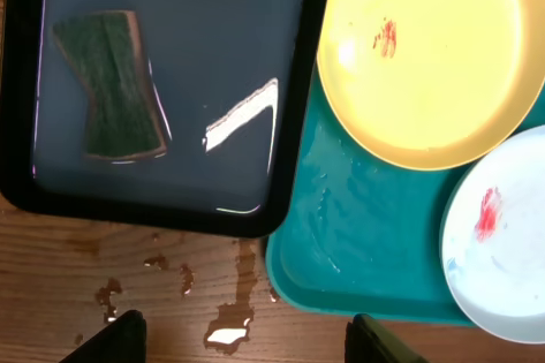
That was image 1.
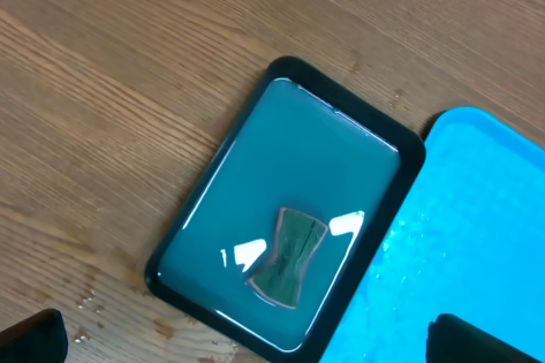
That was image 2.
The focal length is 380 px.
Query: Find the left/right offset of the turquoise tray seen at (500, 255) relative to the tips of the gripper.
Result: 28.8 centimetres right, more or less.
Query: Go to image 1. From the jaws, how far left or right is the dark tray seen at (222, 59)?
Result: 1.8 centimetres left, approximately.
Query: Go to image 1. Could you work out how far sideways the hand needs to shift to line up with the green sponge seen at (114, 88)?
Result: Should be 8.4 centimetres left.
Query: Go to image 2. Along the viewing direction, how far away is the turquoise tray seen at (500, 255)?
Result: Roughly 42.3 centimetres.
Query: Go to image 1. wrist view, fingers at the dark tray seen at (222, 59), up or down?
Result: Go up to aim at the dark tray seen at (222, 59).
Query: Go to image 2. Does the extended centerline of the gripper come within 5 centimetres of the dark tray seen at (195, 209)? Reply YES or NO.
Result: NO.
